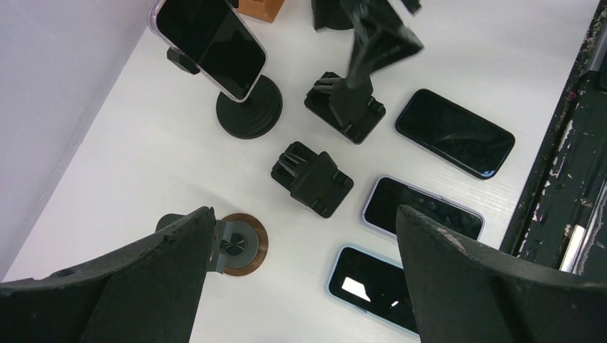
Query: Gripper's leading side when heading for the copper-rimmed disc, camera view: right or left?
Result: left
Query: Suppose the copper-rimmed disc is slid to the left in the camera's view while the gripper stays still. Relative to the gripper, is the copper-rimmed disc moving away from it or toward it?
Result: away from it
